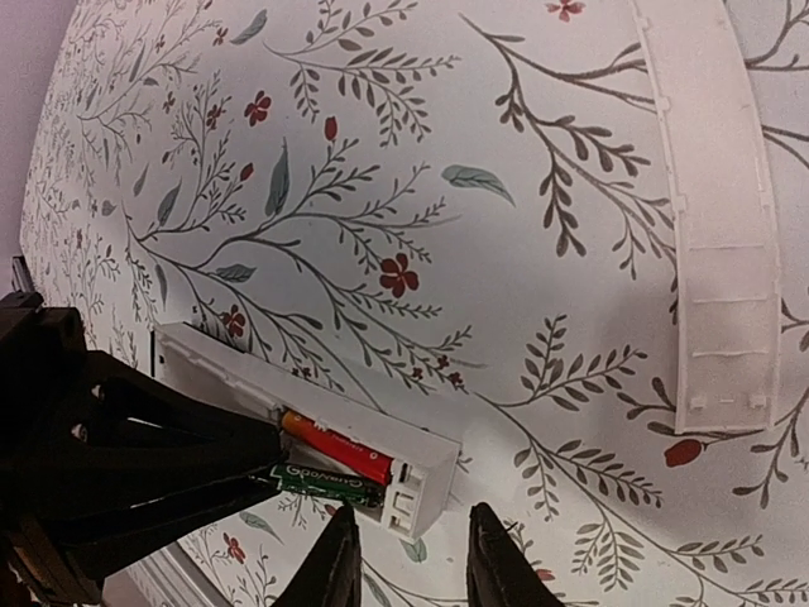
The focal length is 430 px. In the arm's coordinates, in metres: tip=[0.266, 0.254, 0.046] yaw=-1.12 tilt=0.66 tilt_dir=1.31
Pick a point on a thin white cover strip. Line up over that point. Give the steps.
Thin white cover strip: at (726, 221)
Where the gripper would land: (475, 462)
Gap right in the picture ≈ 0.073 m
Gap up in the picture ≈ 0.070 m
Picture right, in the arm's axes = (cos(yaw), sin(yaw)) = (cos(-1.12), sin(-1.12)) = (0.436, -0.900)
Picture up, in the arm's axes = (-sin(yaw), cos(yaw)) = (0.900, 0.436)
Move = gap right · picture right + gap up · picture up = 0.073 · (0.436, -0.900) + 0.070 · (0.900, 0.436) = (0.095, -0.035) m
Target = tip + move = (0.266, 0.254) + (0.095, -0.035) = (0.361, 0.219) m
Length of the move = √(0.095² + (-0.035)²) = 0.101 m
Already lined up (within 0.02 m)? 0.101 ≥ 0.02, so no
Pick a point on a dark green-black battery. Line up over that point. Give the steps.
Dark green-black battery: at (296, 479)
Where the gripper would land: (475, 462)
Gap right in the picture ≈ -0.048 m
Gap up in the picture ≈ -0.005 m
Picture right, in the arm's axes = (cos(yaw), sin(yaw)) = (cos(-1.12), sin(-1.12)) = (0.436, -0.900)
Picture up, in the arm's axes = (-sin(yaw), cos(yaw)) = (0.900, 0.436)
Move = gap right · picture right + gap up · picture up = -0.048 · (0.436, -0.900) + (-0.005) · (0.900, 0.436) = (-0.025, 0.041) m
Target = tip + move = (0.266, 0.254) + (-0.025, 0.041) = (0.241, 0.295) m
Length of the move = √((-0.025)² + 0.041²) = 0.048 m
Already lined up (within 0.02 m)? 0.048 ≥ 0.02, so no
